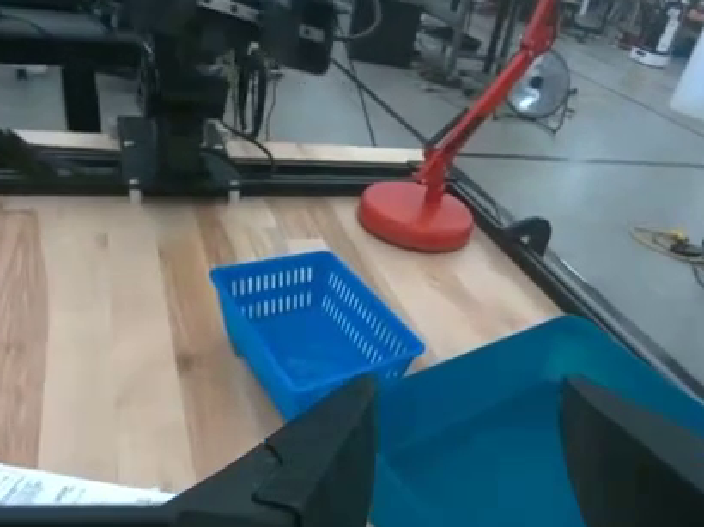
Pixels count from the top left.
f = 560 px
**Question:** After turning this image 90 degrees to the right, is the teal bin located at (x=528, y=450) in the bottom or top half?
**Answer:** bottom

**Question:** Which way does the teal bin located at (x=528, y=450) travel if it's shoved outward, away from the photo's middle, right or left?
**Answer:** right

